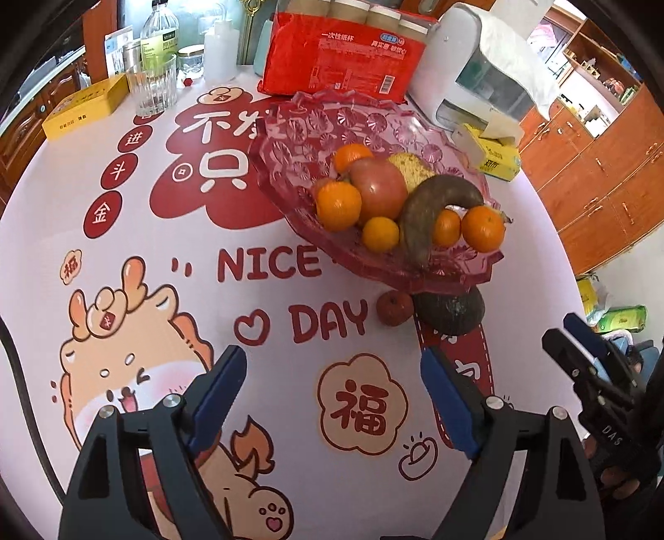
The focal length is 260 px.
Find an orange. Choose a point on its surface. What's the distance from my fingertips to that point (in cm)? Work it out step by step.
Where the fingertips would meet: at (329, 348), depth: about 13.1 cm
Orange: at (340, 199), depth: about 19.1 cm
Ahead = object depth - fingertip depth = 19.1 - 13.1 = 6.0 cm
Right of the fingertips: about 0.8 cm
Down from the fingertips: about -9.9 cm
Distance = sqrt(ahead^2 + right^2 + down^2) = sqrt(6.0^2 + 0.8^2 + (-9.9)^2) = 11.6 cm
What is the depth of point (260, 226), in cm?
23.3
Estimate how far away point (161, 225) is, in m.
0.205
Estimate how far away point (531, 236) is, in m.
0.378
